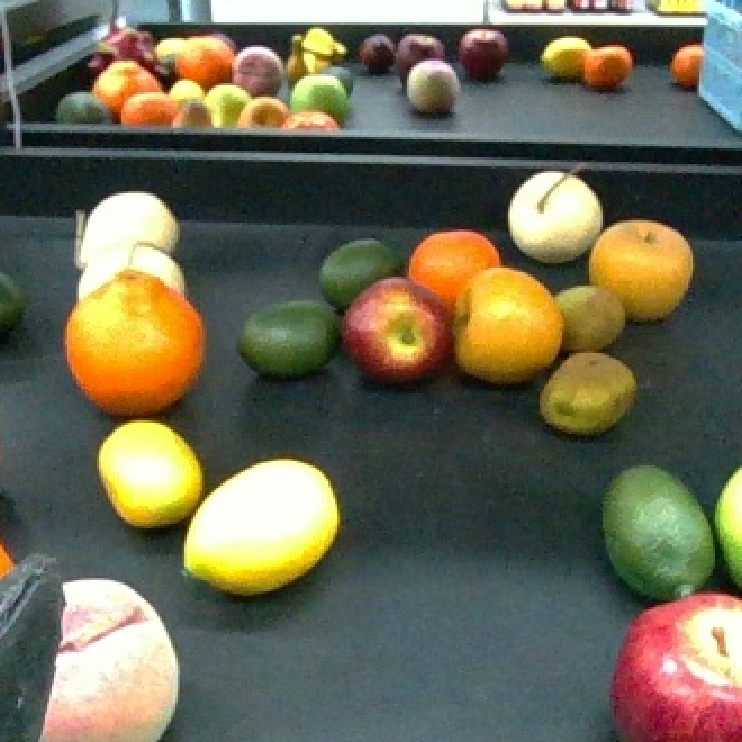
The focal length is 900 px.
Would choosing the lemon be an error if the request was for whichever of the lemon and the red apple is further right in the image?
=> yes
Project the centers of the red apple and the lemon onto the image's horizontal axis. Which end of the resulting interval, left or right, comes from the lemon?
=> left
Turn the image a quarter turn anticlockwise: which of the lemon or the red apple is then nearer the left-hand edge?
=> the lemon
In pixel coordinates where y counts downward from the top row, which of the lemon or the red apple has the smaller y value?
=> the lemon
